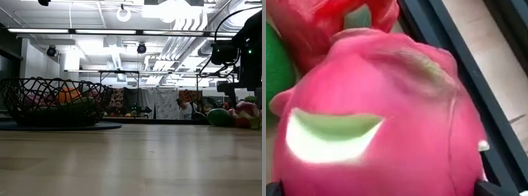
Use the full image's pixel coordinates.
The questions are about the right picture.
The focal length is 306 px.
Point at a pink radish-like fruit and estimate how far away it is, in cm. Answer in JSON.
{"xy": [379, 160], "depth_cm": 9.3}
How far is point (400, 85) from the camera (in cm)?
10.1
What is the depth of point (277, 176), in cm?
10.5
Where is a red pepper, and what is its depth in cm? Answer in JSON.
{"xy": [327, 5], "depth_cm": 12.5}
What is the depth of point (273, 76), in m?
0.138
